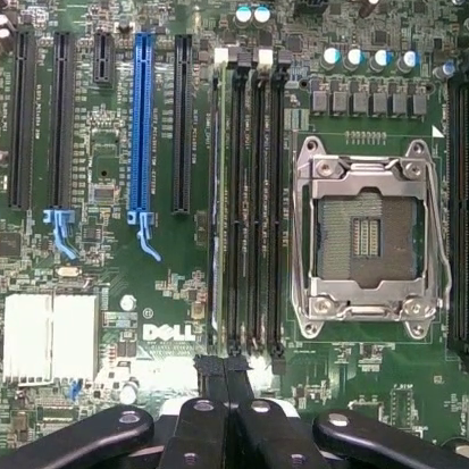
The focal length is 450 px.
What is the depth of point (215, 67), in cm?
22.1
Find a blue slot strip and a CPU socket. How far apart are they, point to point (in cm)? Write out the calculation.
Blue slot strip: at (139, 202), depth ≈ 22.5 cm
CPU socket: at (368, 253), depth ≈ 23.0 cm
Gap in the image plane ≈ 12.0 cm
Depth gap = 23.0 - 22.5 = 0.5 cm
Distance = √(gap in the image plane² + depth gap²) = √(12.0² + 0.5²) = 12.0 cm
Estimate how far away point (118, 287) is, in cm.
22.9
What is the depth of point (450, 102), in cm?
23.5
